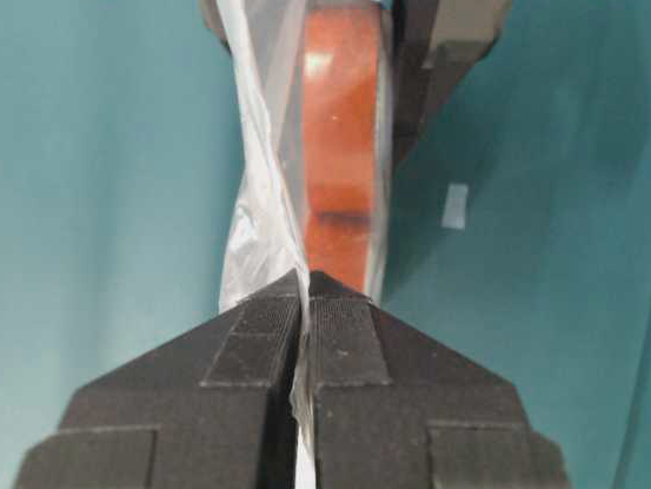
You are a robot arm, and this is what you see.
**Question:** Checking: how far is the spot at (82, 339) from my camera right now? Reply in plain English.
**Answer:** Roughly 33.7 cm from the viewpoint.

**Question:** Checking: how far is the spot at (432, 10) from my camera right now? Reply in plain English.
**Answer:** Roughly 19.0 cm from the viewpoint.

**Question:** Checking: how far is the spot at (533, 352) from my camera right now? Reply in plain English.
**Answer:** Roughly 32.1 cm from the viewpoint.

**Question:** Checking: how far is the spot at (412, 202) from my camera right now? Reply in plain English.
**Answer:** Roughly 31.3 cm from the viewpoint.

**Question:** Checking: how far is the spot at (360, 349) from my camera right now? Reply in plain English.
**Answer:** Roughly 10.3 cm from the viewpoint.

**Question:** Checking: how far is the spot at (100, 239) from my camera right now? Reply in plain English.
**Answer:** Roughly 32.7 cm from the viewpoint.

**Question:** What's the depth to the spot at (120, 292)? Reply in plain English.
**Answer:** Roughly 33.1 cm.

